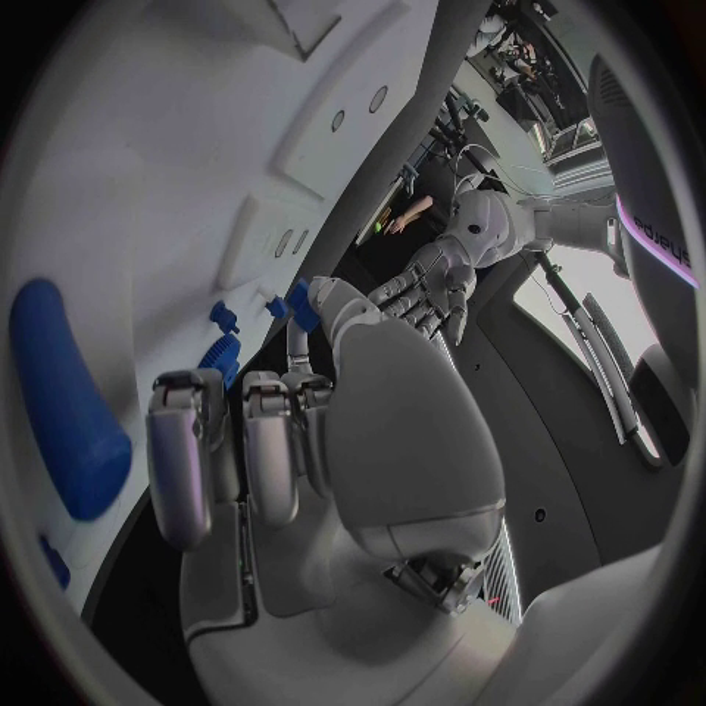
* **the surface at (502, 433) or the surface at (487, 384) nearer camera:** The surface at (502, 433).
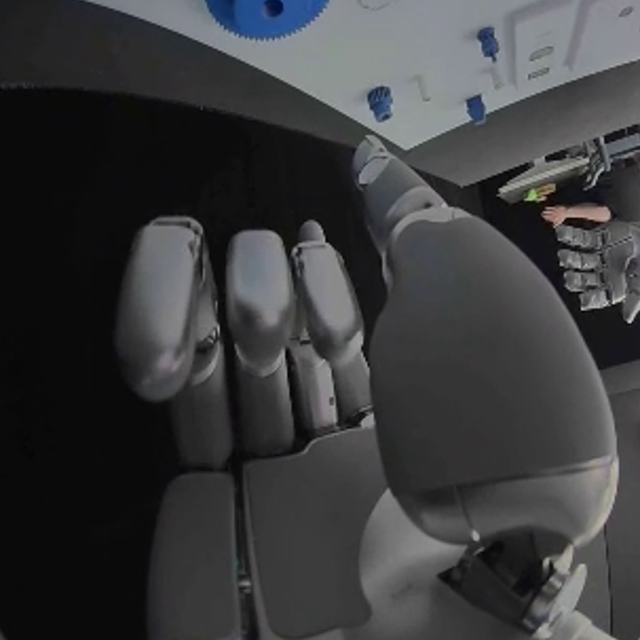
* **the surface at (434, 142) or the surface at (368, 121) nearer camera:** The surface at (368, 121).
